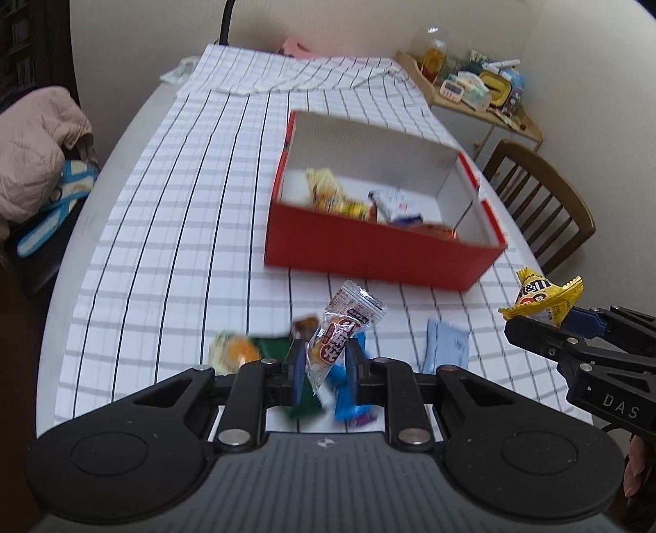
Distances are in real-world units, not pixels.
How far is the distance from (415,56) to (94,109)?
1264mm

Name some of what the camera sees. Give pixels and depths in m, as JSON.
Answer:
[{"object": "pale blue packet", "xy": [446, 346], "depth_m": 0.332}, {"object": "red box", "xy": [381, 254], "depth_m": 0.335}, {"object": "checked cloth", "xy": [171, 212], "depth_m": 0.382}]

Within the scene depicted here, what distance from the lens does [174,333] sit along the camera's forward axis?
291mm

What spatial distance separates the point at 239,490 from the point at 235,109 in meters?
0.687

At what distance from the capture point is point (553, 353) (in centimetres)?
12.9

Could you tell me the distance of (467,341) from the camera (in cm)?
34.8

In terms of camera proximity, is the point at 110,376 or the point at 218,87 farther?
the point at 218,87

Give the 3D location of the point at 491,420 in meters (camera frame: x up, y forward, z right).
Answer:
(-0.036, 0.060, 0.041)

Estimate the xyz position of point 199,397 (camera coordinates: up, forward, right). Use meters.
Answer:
(-0.035, 0.077, -0.036)

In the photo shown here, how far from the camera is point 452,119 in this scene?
863 mm

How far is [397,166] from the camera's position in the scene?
0.475 meters

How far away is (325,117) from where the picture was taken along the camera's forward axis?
0.408 metres

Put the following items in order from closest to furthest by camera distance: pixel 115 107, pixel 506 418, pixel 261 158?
pixel 506 418, pixel 261 158, pixel 115 107

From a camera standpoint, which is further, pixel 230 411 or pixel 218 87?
pixel 218 87

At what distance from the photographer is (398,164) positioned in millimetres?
472

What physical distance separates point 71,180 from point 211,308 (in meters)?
0.862

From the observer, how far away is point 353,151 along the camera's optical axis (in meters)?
0.455

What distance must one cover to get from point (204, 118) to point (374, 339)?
53.3 centimetres
